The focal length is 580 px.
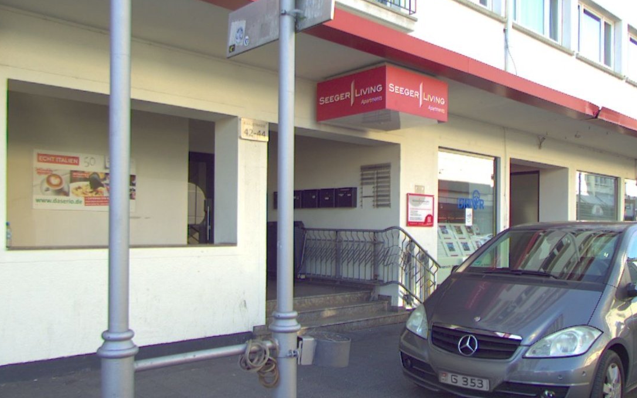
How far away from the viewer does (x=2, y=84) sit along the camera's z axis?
5.27m

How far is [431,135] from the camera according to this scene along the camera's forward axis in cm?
959

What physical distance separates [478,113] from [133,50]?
874cm

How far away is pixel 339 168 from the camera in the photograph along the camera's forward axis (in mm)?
10102

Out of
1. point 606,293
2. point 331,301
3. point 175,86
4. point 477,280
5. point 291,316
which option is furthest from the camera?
point 331,301

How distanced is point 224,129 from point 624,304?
15.5ft

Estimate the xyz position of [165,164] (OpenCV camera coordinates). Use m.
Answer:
(-4.51, -0.97, 17.17)

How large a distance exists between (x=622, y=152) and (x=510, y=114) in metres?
6.42

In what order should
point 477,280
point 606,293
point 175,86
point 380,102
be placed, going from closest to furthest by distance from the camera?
point 606,293
point 477,280
point 175,86
point 380,102

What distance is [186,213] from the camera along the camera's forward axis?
8.72 meters

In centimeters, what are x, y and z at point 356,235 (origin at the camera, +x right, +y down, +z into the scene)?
(64, 59, 974)

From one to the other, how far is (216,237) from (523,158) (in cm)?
759

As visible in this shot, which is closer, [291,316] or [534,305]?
[534,305]

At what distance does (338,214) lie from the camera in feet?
33.1

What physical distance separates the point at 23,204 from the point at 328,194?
4821 millimetres

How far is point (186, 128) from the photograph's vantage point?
28.9 ft

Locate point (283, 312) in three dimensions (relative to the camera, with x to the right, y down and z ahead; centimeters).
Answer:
(-47, 145, 763)

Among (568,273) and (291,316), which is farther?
(291,316)

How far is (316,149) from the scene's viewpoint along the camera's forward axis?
10.6 metres

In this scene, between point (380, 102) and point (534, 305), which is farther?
point (380, 102)

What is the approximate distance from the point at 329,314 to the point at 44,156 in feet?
14.1

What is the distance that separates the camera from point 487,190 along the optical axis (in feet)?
37.3

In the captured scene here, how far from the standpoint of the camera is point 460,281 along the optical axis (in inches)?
208
